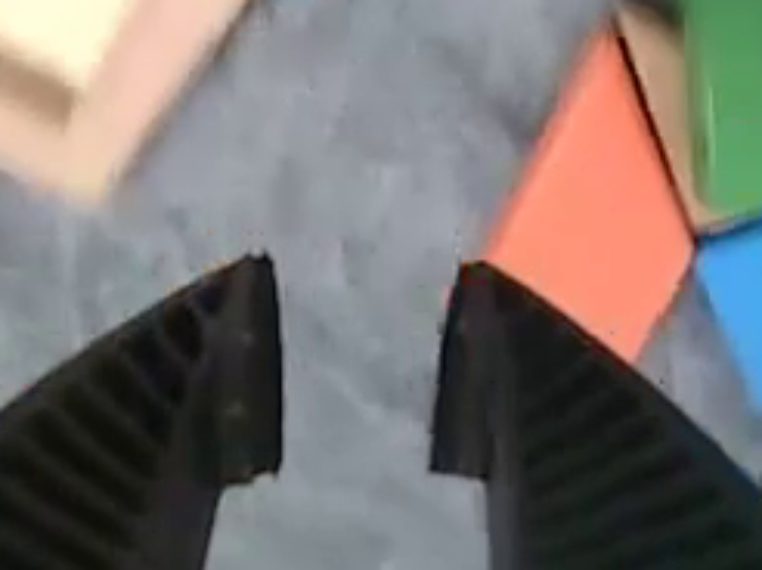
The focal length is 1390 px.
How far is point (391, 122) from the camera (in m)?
0.19
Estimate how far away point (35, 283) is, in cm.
20.9
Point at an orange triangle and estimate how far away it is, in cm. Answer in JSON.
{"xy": [593, 227], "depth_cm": 18.7}
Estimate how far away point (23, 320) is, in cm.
21.2
